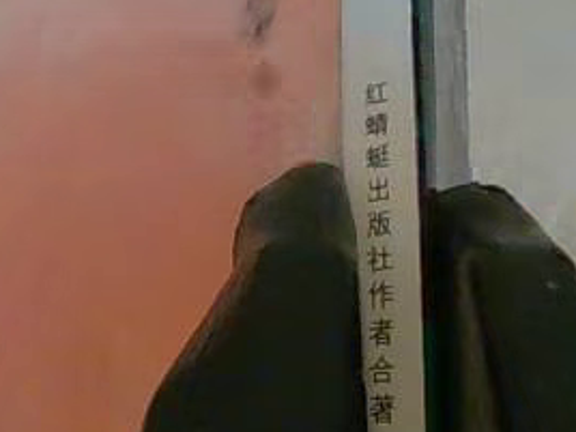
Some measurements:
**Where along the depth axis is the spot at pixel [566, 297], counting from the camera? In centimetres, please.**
~6.9 cm

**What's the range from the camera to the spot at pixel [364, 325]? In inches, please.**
~3.1 in

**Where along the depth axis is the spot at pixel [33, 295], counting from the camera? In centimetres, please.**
~22.9 cm

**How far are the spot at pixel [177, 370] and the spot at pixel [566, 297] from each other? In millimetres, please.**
~31 mm

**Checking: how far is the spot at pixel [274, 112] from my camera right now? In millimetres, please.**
~318 mm

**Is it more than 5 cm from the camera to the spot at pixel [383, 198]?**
Yes

